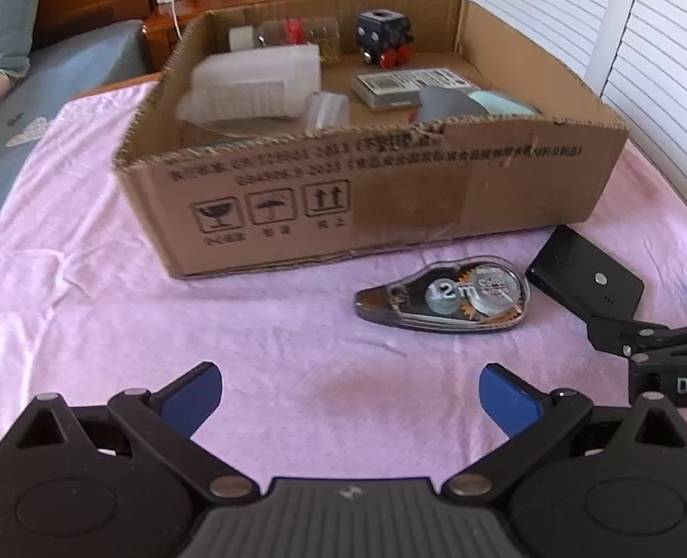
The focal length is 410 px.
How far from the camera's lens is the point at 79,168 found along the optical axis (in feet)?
0.852

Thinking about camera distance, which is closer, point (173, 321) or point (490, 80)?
point (173, 321)

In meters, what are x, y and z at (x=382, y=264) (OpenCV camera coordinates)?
(0.020, -0.008, 0.205)

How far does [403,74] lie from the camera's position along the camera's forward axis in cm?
28.0

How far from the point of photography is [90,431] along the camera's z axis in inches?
3.12

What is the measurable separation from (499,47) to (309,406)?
299mm

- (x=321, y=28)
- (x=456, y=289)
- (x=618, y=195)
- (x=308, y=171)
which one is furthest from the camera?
(x=321, y=28)

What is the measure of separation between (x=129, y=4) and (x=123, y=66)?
28.5cm

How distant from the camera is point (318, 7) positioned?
299mm

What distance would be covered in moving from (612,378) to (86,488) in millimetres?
209

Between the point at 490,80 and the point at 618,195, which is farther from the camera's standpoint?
the point at 490,80

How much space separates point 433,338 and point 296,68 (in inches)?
6.84

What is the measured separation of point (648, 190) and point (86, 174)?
1.426 ft

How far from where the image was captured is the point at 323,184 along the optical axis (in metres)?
0.164

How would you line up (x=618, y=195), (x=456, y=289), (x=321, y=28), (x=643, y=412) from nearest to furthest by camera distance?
(x=643, y=412), (x=456, y=289), (x=618, y=195), (x=321, y=28)

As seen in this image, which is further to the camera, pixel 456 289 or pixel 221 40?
pixel 221 40

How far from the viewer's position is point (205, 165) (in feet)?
0.474

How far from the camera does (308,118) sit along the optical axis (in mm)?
177

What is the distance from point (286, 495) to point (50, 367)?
179mm

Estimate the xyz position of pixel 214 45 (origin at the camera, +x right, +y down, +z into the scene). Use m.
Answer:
(-0.115, -0.205, 0.303)

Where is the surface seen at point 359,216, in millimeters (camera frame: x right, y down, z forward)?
(7, -28, 183)

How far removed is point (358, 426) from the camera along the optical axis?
0.515 ft

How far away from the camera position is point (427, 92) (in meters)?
0.210
